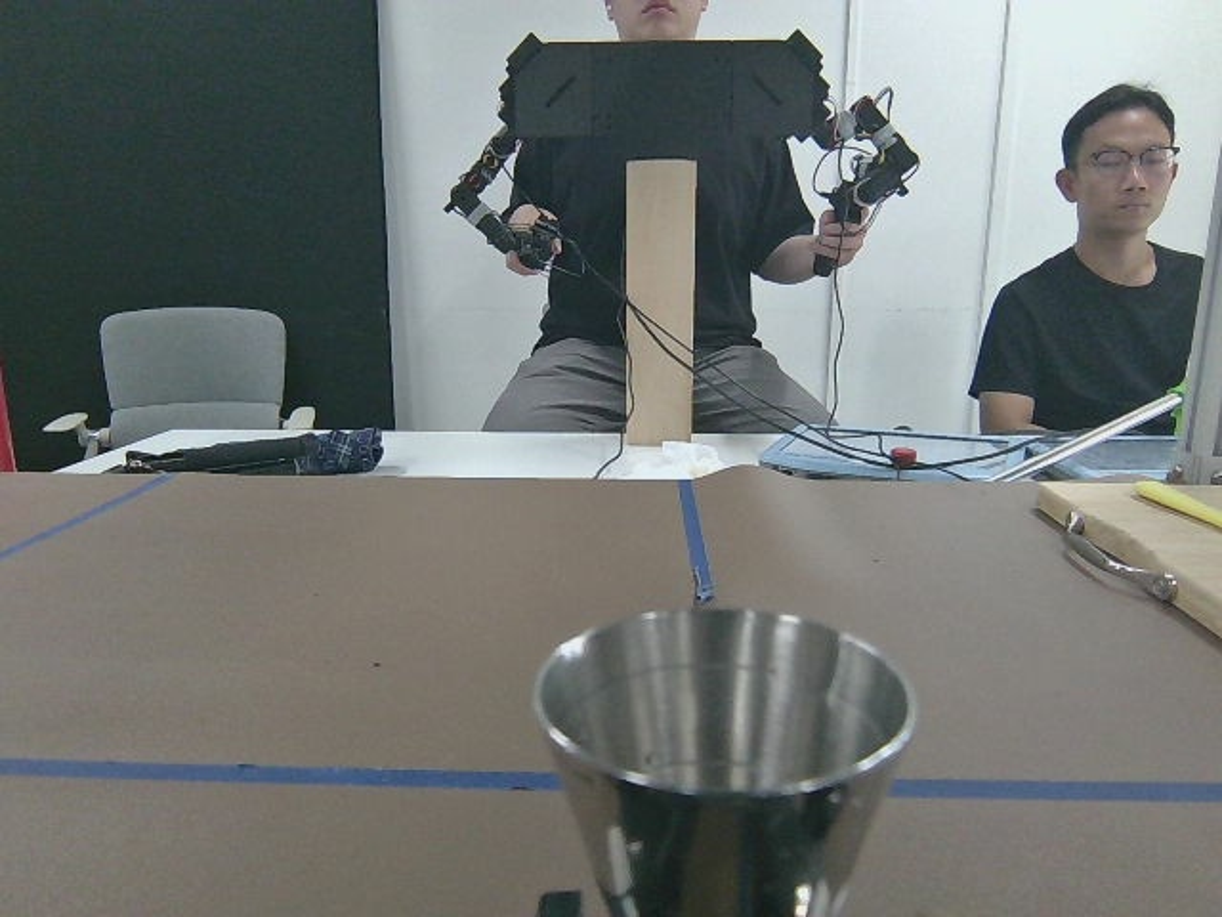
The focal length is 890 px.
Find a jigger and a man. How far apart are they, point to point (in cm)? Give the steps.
Jigger: at (728, 744), depth ≈ 23.0 cm
Man: at (1089, 335), depth ≈ 164.5 cm
Offset in the image plane ≈ 91.0 cm
Depth offset = 164.5 - 23.0 = 141.5 cm
Straight-line distance = √(offset in the image plane² + depth offset²) = √(91.0² + 141.5²) = 168.2 cm
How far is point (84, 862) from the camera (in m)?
0.255
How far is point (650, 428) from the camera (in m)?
1.278
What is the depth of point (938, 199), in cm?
246.4
